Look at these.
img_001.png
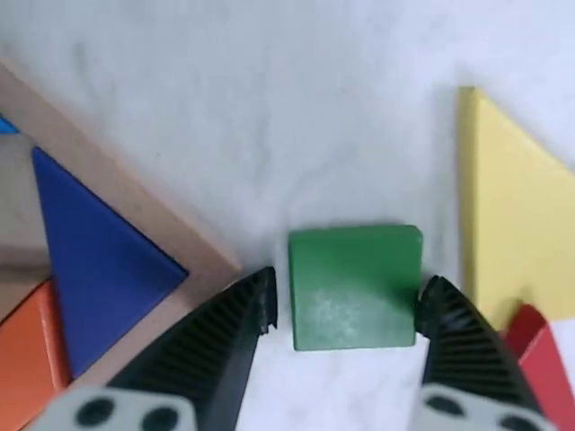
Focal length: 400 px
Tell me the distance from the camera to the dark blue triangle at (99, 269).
4.2 in
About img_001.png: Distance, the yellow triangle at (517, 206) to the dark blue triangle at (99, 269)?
4.3 in
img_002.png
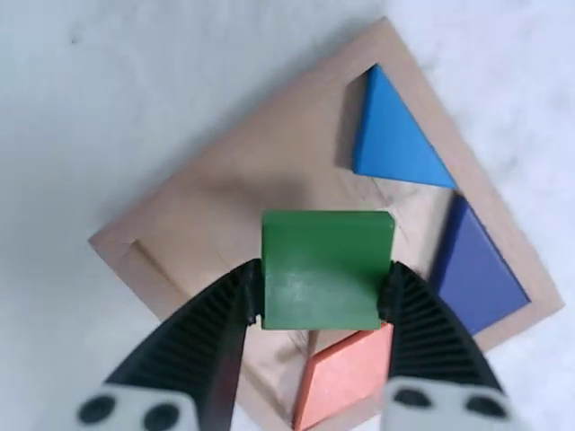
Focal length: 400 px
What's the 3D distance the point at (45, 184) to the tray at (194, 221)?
2.0 in
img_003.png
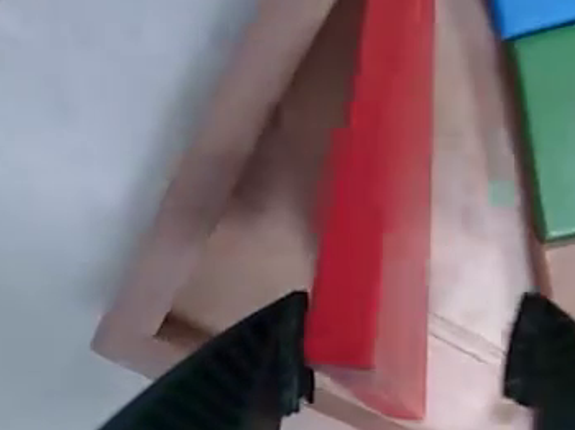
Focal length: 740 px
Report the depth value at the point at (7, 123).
5.2 in
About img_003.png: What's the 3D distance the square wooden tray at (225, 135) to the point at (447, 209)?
1.7 in
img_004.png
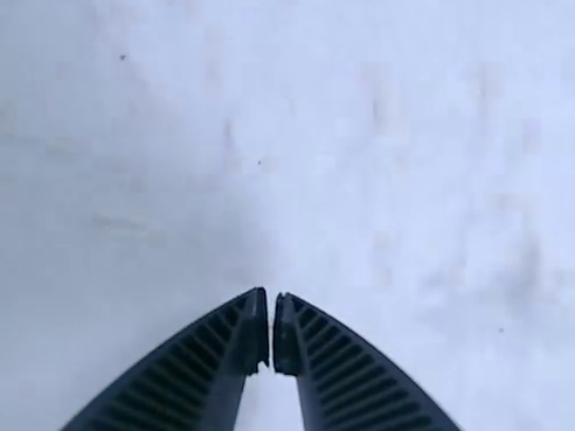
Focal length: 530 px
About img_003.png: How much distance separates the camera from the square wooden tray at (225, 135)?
5.0 in
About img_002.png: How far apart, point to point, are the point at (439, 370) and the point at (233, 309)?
2.0 in
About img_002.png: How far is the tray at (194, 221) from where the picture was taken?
5.5 in
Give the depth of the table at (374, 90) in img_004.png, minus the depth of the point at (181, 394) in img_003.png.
1.0 in
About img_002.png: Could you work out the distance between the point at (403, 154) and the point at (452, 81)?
1.2 in
